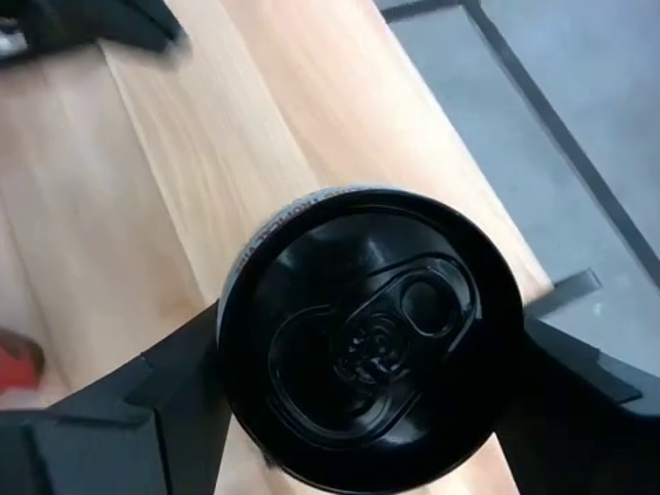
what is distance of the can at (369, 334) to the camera 8.0 cm.
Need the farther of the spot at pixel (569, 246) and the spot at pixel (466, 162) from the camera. The spot at pixel (569, 246).
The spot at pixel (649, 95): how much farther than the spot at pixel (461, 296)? 166.8 cm.
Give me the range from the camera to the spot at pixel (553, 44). 176.5 cm.
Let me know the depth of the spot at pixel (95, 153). 41.5 cm.
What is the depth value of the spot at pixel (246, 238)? 25.8 cm.
